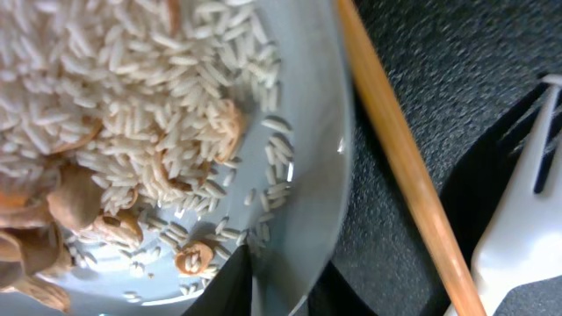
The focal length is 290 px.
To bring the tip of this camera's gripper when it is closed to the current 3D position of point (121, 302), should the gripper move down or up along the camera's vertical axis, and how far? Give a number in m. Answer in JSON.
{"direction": "down", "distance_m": 0.023}

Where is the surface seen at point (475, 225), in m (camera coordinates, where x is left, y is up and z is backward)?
(-0.056, -0.019, -0.081)

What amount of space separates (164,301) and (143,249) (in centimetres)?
2.9

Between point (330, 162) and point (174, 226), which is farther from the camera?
point (174, 226)

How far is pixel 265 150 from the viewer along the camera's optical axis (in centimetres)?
7.4

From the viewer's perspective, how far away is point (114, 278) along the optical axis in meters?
0.103

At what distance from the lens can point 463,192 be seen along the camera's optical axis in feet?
0.254

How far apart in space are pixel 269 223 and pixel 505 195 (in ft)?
0.208

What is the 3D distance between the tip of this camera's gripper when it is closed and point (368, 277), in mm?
32

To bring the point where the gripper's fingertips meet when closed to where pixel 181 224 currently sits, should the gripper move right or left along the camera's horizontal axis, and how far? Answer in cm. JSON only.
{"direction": "left", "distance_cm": 3.0}

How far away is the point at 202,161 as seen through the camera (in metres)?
0.073

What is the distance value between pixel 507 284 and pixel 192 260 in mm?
90

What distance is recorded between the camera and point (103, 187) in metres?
0.072

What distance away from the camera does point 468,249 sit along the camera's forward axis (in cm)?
8.3

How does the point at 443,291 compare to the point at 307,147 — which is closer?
the point at 307,147

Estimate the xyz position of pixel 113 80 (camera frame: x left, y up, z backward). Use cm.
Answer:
(3.6, 1.7, -6.0)

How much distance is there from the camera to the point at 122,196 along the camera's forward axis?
74 mm

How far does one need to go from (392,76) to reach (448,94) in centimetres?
1.4

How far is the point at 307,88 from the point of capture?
0.063 m

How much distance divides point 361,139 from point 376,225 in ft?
0.101

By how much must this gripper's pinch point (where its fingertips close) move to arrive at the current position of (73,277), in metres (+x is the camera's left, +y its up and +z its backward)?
(0.075, -0.010, -0.007)

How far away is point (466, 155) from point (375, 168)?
23 millimetres

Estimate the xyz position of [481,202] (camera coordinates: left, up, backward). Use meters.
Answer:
(-0.055, -0.012, -0.078)

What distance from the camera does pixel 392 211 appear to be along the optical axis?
0.273 ft
